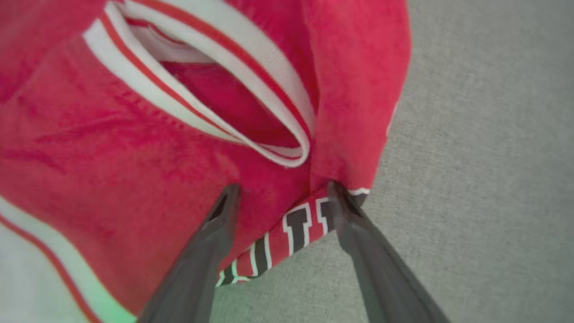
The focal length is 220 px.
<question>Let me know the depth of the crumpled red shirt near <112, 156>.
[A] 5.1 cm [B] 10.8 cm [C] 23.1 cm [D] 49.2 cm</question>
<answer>[B]</answer>
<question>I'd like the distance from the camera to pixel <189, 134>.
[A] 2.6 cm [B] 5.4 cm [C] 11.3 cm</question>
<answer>[C]</answer>
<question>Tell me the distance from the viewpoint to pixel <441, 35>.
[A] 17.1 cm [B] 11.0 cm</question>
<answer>[A]</answer>
